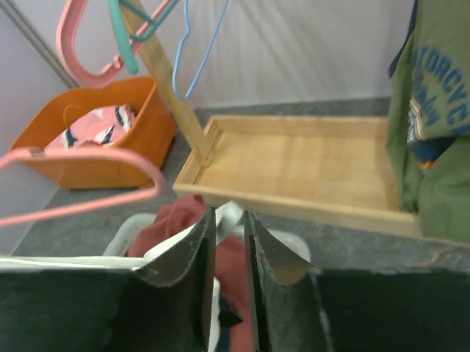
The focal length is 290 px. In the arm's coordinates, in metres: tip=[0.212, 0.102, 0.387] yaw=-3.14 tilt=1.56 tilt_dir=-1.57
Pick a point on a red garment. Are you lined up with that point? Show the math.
Red garment: pixel (175, 218)
Where the gripper would land if lowered vertically: (306, 344)
Offset right in the picture: about -0.167 m
Offset up in the picture: about 0.166 m
Picture right, in the arm's axes = (cos(yaw), sin(yaw)) = (cos(-3.14), sin(-3.14)) = (-1.000, -0.002)
Picture up, in the arm's axes = (-sin(yaw), cos(yaw)) = (0.002, -1.000)
Move = offset right * picture right + offset up * picture up = -0.167 * (-1.000, -0.002) + 0.166 * (0.002, -1.000) = (0.167, -0.166) m
Goal = tip + move = (0.212, 0.102) + (0.167, -0.166) = (0.379, -0.064) m
Distance to move = sqrt(0.167^2 + (-0.166)^2) = 0.235 m
Lined up (within 0.02 m)? 0.235 >= 0.02, so no
